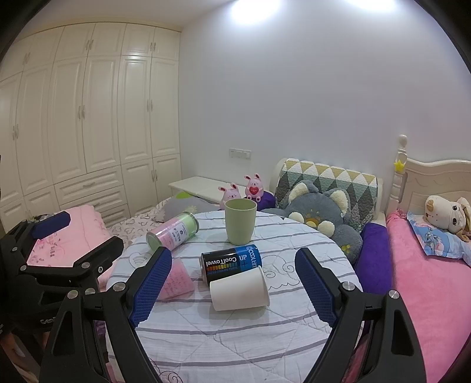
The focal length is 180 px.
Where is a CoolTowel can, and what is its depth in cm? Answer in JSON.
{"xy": [221, 264], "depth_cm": 31.4}
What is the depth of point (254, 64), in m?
1.206
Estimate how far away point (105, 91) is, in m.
1.257
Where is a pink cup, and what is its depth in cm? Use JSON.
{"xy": [179, 283], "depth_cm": 28.1}
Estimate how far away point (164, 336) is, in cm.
21.0
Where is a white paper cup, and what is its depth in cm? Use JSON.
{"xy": [243, 290], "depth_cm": 25.4}
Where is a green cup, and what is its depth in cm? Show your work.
Position in the image: (241, 210)
Endpoints: (225, 222), (254, 222)
Span in the image = 254 - 225 = 29 px
Physical span ~ 7.1 cm
Distance from the camera = focal length * physical span / span in the image = 180 * 7.1 / 29 = 44.1 cm
